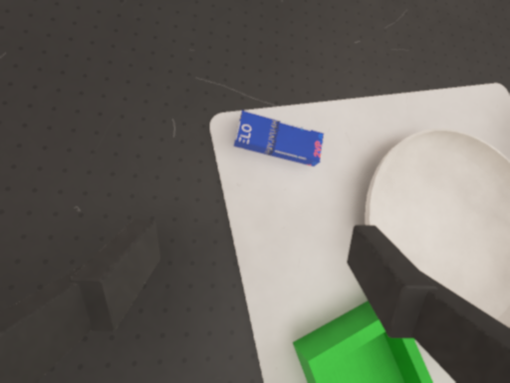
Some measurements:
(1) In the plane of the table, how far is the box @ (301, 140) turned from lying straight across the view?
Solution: 11 deg
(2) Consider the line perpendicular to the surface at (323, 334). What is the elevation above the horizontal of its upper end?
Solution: 0 deg
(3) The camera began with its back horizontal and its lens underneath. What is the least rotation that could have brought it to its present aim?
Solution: 17 deg
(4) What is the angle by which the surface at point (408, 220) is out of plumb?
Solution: 90 deg
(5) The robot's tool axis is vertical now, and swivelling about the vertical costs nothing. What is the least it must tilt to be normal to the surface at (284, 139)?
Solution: 0 deg
